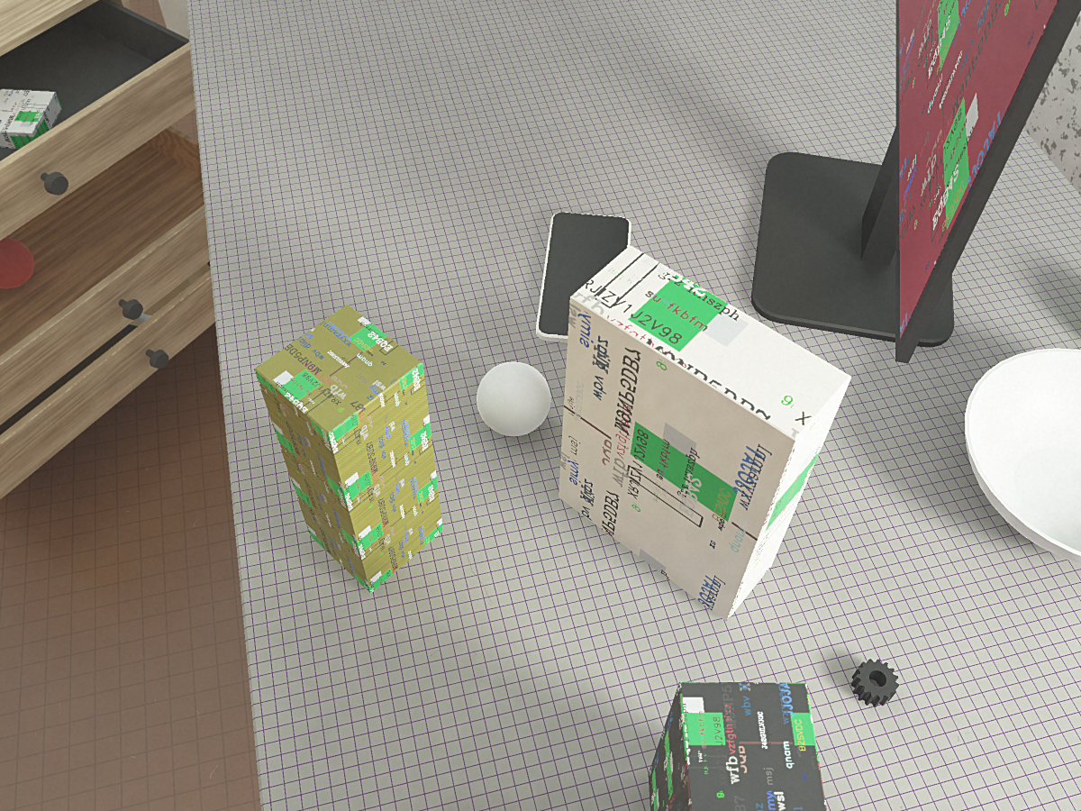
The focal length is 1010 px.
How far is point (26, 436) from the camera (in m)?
1.31
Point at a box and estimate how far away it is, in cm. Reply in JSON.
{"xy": [688, 426], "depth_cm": 57.8}
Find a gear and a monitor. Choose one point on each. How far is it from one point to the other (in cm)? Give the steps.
Gear: at (880, 678), depth ≈ 66.5 cm
Monitor: at (940, 177), depth ≈ 61.2 cm
Gap across the image ≈ 31.8 cm
Depth gap = 66.5 − 61.2 = 5.3 cm
Distance = √(gap across the image² + depth gap²) = √(31.8² + 5.3²) = 32.2 cm
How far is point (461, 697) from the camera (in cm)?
66.1
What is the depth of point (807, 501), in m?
0.75
